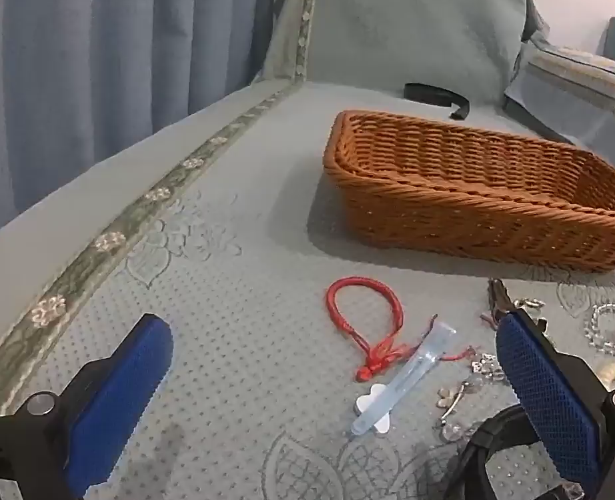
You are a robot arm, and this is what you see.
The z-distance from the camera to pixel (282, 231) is 31.2 cm.
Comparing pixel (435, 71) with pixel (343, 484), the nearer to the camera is pixel (343, 484).
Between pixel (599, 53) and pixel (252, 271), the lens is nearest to pixel (252, 271).
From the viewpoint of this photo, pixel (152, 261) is 26.7 cm away.
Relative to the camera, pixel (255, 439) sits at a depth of 16.1 cm.
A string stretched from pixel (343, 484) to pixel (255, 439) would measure 4.1 cm.
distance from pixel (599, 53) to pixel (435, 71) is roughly 74.4 cm
